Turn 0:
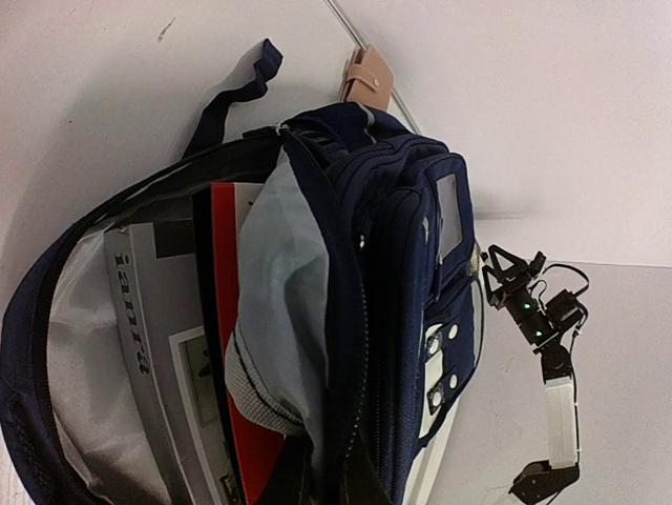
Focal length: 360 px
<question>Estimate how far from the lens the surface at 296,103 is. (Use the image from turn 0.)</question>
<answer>12.8 in</answer>
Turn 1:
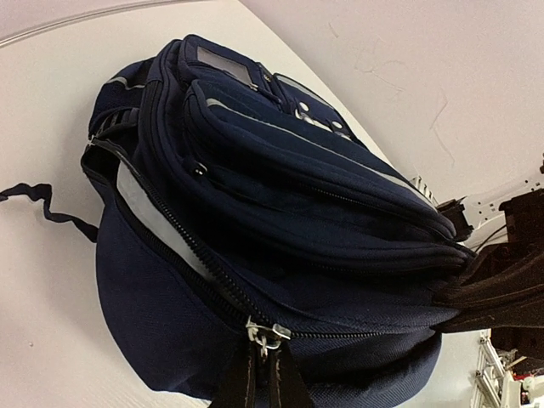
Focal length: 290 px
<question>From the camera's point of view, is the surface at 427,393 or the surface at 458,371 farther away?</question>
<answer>the surface at 458,371</answer>
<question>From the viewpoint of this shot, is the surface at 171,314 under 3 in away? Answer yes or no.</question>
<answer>no</answer>
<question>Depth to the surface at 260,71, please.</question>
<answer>13.8 in</answer>
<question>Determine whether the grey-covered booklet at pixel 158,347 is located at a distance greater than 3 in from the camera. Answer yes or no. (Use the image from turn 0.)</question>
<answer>yes</answer>
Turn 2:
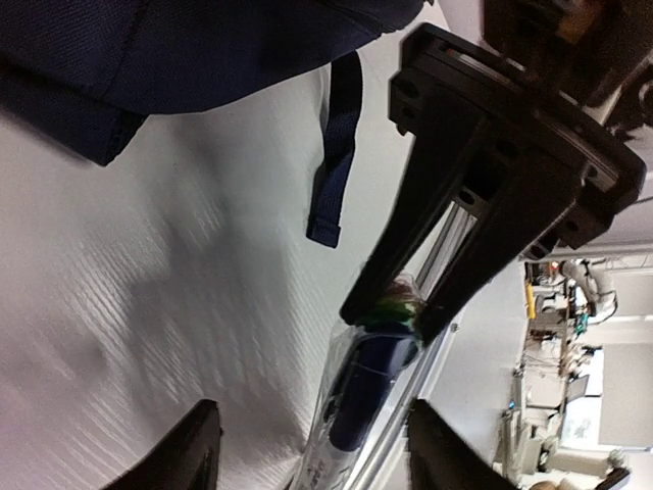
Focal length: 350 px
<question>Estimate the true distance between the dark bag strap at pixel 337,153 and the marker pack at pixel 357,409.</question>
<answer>6.7 in</answer>
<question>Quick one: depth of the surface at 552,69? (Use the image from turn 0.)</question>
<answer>14.6 in</answer>
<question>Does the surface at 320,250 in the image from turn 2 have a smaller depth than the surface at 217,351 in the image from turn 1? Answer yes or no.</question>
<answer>no</answer>
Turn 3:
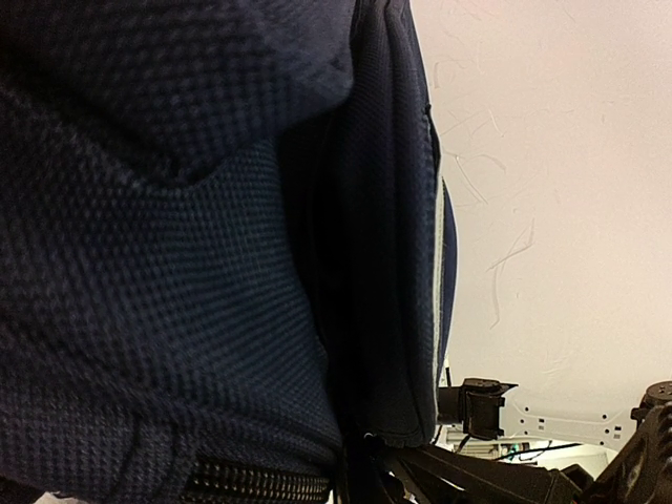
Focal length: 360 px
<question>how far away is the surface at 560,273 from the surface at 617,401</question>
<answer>13.8 in</answer>
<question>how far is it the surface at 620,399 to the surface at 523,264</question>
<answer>16.1 in</answer>
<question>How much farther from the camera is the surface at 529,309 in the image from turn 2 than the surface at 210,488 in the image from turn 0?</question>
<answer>25.8 in</answer>
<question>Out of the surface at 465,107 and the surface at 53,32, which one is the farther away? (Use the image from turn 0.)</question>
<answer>the surface at 465,107</answer>
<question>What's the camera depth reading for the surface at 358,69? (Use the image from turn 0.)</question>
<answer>14.8 in</answer>
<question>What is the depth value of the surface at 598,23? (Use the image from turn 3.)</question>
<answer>15.4 in</answer>
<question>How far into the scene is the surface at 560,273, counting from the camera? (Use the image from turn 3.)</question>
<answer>21.5 in</answer>
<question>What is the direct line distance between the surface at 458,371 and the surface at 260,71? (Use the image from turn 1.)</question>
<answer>31.0 in</answer>
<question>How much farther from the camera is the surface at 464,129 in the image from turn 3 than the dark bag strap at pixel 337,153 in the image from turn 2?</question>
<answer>12.2 in</answer>
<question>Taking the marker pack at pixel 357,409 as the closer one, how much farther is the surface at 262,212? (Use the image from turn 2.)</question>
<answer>3.2 in</answer>
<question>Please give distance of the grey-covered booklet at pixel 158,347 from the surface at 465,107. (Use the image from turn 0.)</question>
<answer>20.8 in</answer>
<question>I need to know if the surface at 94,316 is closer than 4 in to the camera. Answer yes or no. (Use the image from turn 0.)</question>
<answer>no</answer>
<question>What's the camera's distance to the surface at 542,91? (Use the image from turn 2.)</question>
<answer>3.6 in</answer>
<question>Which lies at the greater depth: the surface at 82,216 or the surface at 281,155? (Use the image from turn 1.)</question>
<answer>the surface at 82,216</answer>
